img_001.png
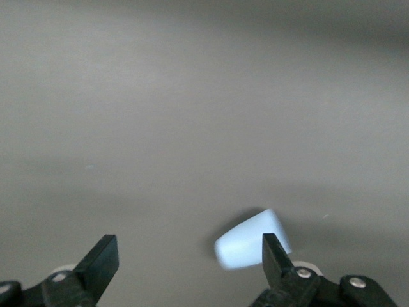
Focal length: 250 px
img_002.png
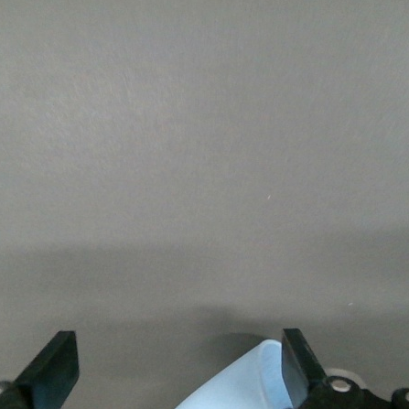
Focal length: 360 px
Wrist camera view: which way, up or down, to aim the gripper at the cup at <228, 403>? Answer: Go down to aim at the cup at <228, 403>.
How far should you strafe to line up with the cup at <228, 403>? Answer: For the cup at <228, 403>: 23 millimeters right.
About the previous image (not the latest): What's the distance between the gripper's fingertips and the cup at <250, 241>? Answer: It measures 285 millimeters.
